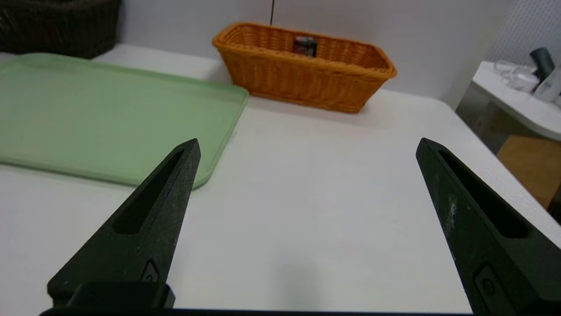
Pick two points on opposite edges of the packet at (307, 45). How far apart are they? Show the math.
Real size ≈ 4.0 cm
Edge pixels: (294, 44), (317, 47)
Apparent size = √((317 − 294)² + (47 − 44)²) = 23 px
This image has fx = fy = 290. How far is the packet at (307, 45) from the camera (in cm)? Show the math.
Distance = focal length × real size ÷ apparent size = 290 × 4.0 ÷ 23 = 50.4 cm
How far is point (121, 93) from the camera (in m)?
0.425
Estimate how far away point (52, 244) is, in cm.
21.5
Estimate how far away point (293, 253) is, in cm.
24.2
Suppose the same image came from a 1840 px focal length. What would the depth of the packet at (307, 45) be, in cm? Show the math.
Distance = focal length × real size ÷ apparent size = 1840 × 4.0 ÷ 23 = 320.0 cm
